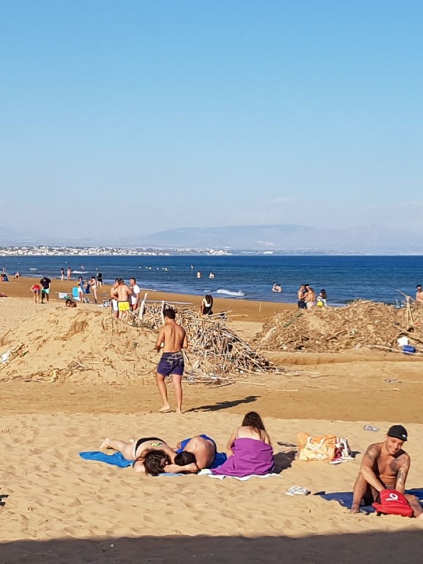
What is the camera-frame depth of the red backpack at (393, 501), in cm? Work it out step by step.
Edges: (373, 505), (413, 510)
Physical span parallel to the image plane: about 39.2 cm
Span in pixels = sqrt((413 - 373)^2 + (510 - 505)^2) = 40 px
Focal length: about 770 px
Distance = focal length * physical span / span in pixels = 770 * 39.2 / 40 = 754.6 cm
